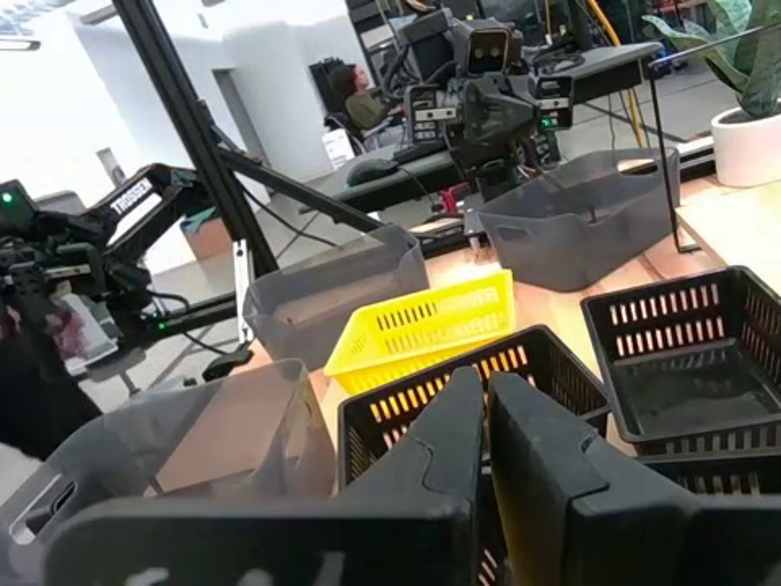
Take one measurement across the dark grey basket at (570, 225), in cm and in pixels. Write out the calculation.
Actual span: about 19.5 cm
Opposite edges: (501, 263), (662, 182)
Apparent span = sqrt((662 - 501)^2 + (263 - 182)^2) = 180 px
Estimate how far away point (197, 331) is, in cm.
81.7
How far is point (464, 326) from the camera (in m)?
0.496
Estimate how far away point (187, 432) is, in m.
0.420
